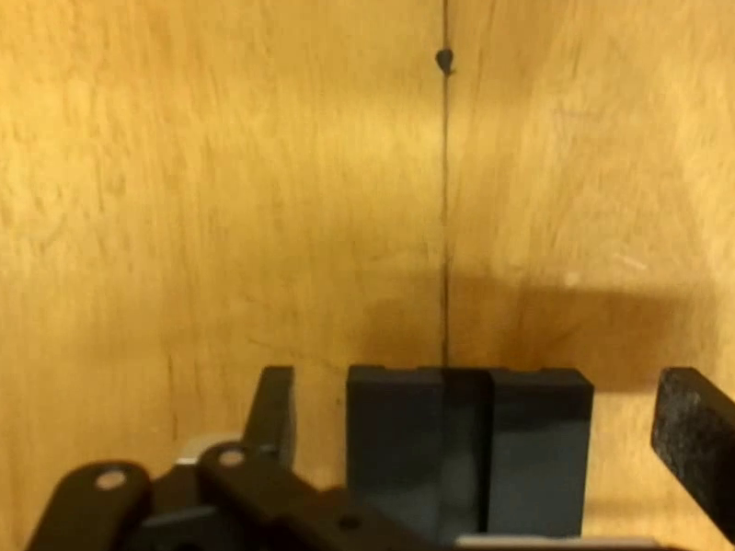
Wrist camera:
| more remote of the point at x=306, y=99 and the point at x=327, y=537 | point at x=306, y=99 |
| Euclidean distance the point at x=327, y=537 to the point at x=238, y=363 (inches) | 4.3 |
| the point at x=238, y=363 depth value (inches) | 7.5 |
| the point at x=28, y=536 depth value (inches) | 7.9 |
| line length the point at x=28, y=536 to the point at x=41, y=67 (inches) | 5.4 |
